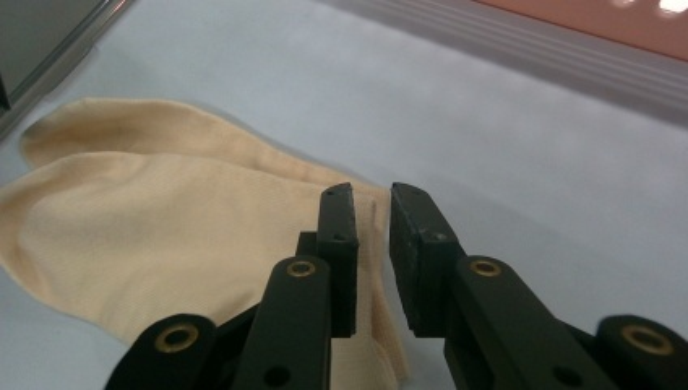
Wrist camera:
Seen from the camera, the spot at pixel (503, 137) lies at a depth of 14.3 cm.
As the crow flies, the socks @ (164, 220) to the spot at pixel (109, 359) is 6.2 cm.
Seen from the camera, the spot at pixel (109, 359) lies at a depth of 13.9 cm.
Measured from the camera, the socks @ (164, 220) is 13.4 cm away.
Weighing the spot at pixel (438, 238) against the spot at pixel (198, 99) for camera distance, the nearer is the spot at pixel (438, 238).
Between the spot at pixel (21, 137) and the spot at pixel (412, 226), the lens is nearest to the spot at pixel (412, 226).
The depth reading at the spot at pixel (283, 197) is 12.8 cm.
